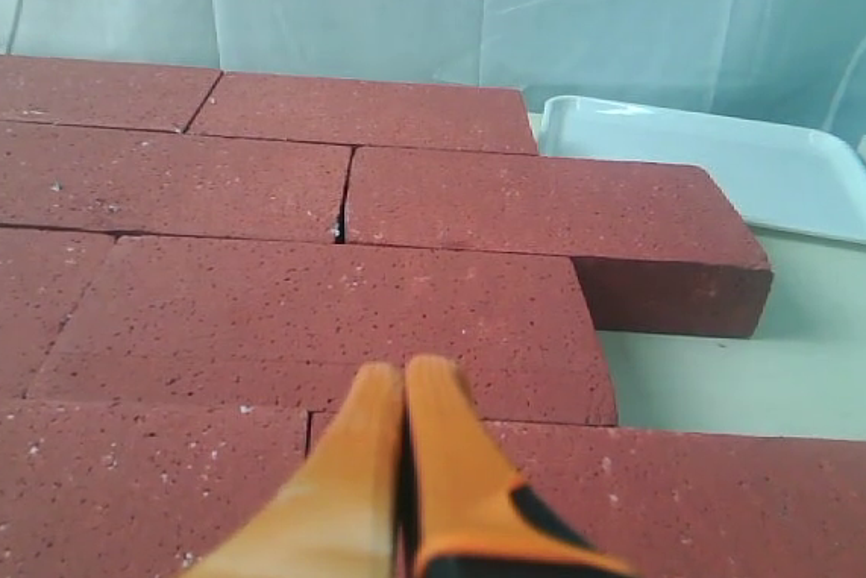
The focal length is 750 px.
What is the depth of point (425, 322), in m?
0.34
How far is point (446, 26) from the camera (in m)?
0.70
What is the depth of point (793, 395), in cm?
39.4
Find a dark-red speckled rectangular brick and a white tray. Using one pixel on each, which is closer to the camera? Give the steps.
Dark-red speckled rectangular brick: pixel (210, 322), depth ≈ 33.6 cm
White tray: pixel (789, 178), depth ≈ 61.4 cm
Depths: 33.6 < 61.4
Closer to the camera: dark-red speckled rectangular brick
